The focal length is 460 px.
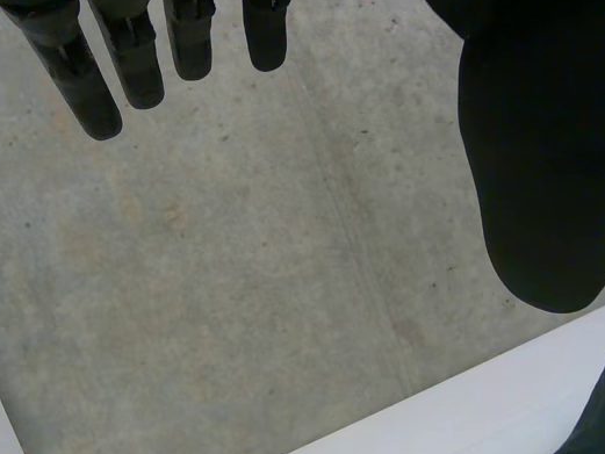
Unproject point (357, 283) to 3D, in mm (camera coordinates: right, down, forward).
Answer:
(86, 90, 728)

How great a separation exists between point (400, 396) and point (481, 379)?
0.129m

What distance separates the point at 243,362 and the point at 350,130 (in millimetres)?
398

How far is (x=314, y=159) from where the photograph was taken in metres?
0.714

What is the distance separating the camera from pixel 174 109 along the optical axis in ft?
2.206

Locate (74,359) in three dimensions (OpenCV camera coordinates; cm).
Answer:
(-33.3, 19.4, 64.3)

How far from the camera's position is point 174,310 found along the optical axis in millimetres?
671

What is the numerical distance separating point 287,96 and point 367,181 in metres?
0.182

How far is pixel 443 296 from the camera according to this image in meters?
0.756

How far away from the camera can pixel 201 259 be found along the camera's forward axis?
0.679 m

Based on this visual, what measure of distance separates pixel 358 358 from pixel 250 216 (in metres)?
0.283

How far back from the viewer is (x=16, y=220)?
2.062 ft

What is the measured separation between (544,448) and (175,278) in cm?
51.8

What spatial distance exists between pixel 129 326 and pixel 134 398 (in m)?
0.108

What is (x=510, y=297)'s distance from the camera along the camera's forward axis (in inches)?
30.71

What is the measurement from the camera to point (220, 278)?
684 mm

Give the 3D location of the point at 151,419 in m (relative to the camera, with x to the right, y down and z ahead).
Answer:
(-0.227, 0.289, 0.663)

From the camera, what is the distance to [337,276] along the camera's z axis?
2.365 ft
